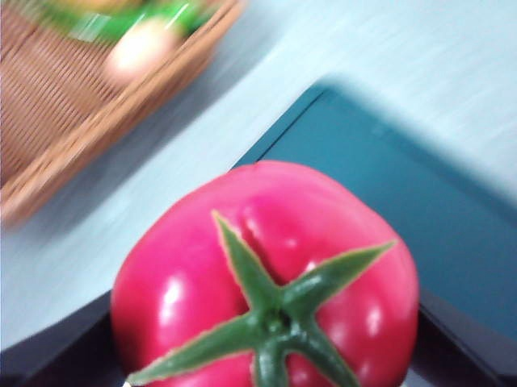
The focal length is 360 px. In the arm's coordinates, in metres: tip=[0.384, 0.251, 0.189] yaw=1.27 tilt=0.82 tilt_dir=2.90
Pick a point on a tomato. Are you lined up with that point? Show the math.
Tomato: at (266, 274)
Spot straight below the gripper: (267, 279)
Error right in the image ≈ 0.002 m
Error up in the image ≈ -0.009 m
Image right, in the arm's axes = (cos(yaw), sin(yaw)) = (cos(1.27), sin(1.27)) = (0.296, 0.955)
Image up, in the arm's axes = (-sin(yaw), cos(yaw)) = (-0.955, 0.296)
Move = error right × image right + error up × image up = 0.002 × (0.296, 0.955) + (-0.009) × (-0.955, 0.296) = (0.009, -0.001) m
New position = tip + move = (0.384, 0.251) + (0.009, -0.001) = (0.393, 0.250) m
Length of the move = √(0.009² + (-0.001)²) = 0.009 m
Lined up (within 0.02 m)? 0.009 < 0.02, so yes
